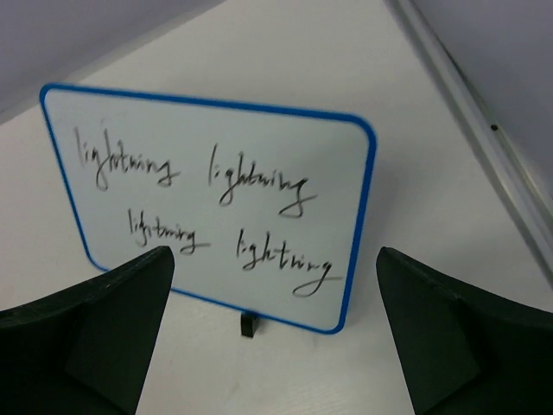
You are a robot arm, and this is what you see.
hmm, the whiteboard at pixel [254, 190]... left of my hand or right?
left

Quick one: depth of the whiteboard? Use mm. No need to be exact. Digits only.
274

